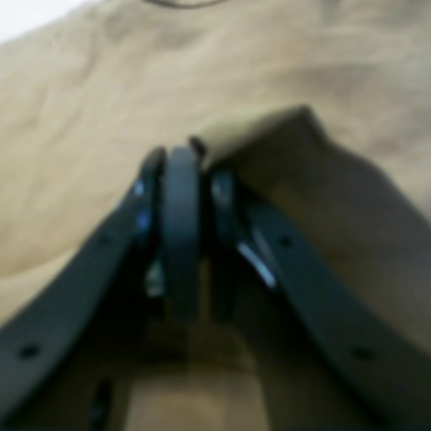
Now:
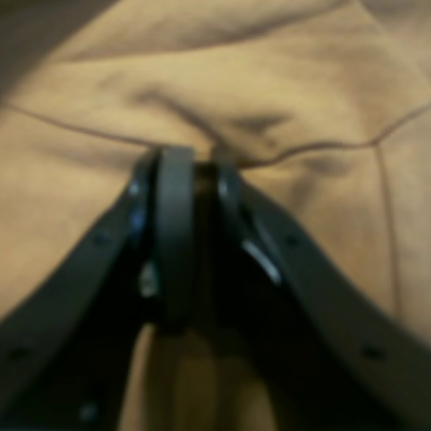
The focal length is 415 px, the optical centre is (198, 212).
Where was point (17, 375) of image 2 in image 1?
on the gripper
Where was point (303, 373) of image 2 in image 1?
on the gripper
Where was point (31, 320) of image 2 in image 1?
on the gripper
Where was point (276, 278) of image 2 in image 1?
on the gripper
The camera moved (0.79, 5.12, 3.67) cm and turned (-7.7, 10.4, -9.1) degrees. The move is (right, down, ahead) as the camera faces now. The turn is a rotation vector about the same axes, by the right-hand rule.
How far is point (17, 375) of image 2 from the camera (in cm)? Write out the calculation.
Match in image 1: it moves with the camera, so can't triangulate
Depth ≈ 5.3 cm
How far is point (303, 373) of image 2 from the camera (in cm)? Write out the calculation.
Match in image 1: it moves with the camera, so can't triangulate
Depth ≈ 6.9 cm
